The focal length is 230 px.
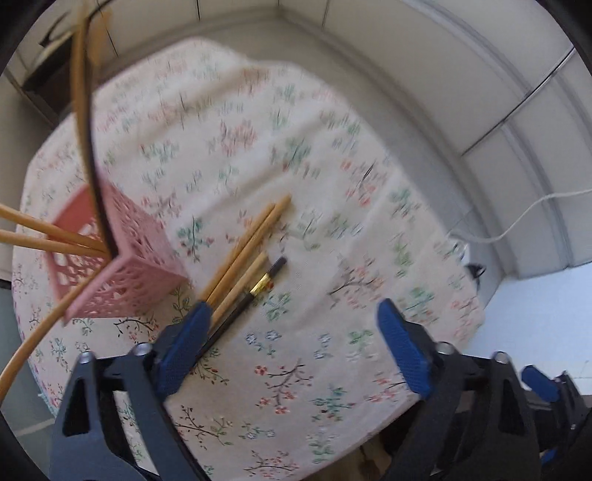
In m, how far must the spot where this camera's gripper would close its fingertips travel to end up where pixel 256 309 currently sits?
0.07

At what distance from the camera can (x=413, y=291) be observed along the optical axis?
0.21 metres

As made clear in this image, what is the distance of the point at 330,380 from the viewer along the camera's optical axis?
7.00 inches

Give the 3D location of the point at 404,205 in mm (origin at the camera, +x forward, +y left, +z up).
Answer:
(229, -119, 40)

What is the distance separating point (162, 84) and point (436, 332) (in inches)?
18.95

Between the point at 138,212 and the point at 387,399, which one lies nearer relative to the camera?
the point at 138,212

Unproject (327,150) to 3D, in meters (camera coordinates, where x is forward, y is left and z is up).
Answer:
(0.235, -0.034, 0.101)

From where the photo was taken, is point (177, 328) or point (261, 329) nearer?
point (177, 328)

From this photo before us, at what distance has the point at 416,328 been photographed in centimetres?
8.1

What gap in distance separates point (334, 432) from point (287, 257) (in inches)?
7.18

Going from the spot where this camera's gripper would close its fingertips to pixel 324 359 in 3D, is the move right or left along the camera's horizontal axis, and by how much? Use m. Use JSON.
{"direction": "right", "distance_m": 0.025}

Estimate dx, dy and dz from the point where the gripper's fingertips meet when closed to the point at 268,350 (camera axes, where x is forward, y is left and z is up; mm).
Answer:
(50, 24, -59)

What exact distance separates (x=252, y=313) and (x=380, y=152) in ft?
0.74

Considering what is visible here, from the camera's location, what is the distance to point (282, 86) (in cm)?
25.9

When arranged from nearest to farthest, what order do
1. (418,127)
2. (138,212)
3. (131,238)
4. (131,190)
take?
1. (131,238)
2. (138,212)
3. (131,190)
4. (418,127)

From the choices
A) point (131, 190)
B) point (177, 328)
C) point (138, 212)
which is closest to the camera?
point (177, 328)

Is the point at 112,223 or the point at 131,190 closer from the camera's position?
the point at 112,223

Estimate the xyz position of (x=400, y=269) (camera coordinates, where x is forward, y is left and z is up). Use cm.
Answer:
(21.2, -10.4, -2.8)

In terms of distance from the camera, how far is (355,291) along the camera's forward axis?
203 millimetres

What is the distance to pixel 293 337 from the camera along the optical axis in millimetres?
186

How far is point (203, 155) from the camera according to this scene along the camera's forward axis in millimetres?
219

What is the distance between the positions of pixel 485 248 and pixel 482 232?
0.179 feet

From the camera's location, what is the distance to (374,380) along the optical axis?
181 mm

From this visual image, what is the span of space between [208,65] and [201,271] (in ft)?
0.99

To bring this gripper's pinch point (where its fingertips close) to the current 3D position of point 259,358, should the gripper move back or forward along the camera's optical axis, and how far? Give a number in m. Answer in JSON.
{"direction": "forward", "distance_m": 0.047}

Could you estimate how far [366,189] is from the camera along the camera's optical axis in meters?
0.23

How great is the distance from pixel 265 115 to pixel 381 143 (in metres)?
0.14
